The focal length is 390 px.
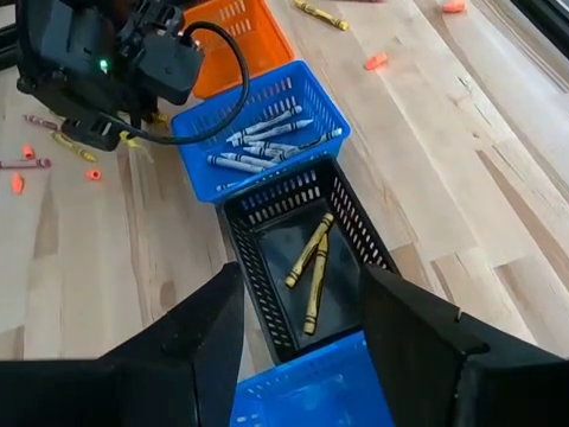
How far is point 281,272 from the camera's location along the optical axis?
1.189ft

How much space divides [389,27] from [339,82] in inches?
4.10

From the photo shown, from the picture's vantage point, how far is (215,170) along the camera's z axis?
0.423 metres

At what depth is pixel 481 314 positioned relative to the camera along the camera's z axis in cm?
32.2

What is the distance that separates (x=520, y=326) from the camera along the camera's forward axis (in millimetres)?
313

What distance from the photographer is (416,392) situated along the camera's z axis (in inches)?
2.90

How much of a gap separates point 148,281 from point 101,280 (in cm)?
5.3

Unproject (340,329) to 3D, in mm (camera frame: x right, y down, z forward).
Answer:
(48, 99, 332)

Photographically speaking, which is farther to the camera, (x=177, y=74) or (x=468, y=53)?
(x=468, y=53)

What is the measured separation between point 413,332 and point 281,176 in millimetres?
280

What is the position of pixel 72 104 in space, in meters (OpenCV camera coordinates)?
(-0.161, -0.083, 0.285)

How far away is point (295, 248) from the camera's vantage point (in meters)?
0.370

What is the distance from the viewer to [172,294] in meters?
0.370

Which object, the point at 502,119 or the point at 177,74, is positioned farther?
the point at 502,119

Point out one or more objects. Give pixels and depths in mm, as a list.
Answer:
- black basket (359, 242): 340 mm

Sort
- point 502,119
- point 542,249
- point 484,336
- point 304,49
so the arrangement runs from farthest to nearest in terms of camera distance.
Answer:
1. point 304,49
2. point 502,119
3. point 542,249
4. point 484,336

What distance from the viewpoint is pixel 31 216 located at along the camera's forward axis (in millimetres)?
439

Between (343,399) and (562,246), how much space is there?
22.8cm
